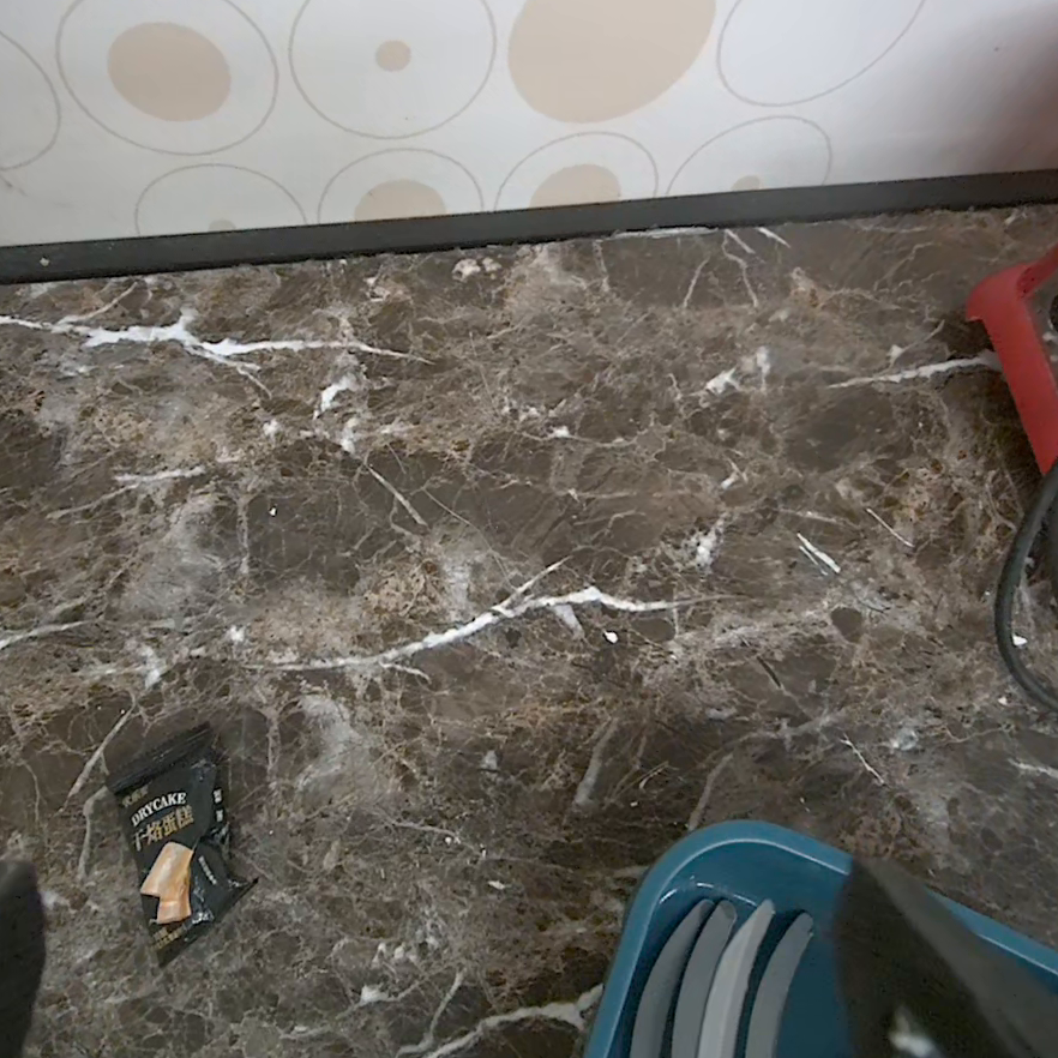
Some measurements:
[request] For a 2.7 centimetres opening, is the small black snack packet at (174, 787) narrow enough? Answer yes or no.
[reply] no
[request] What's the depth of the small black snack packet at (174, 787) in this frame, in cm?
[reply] The small black snack packet at (174, 787) has a depth from the camera of 35.9 centimetres.
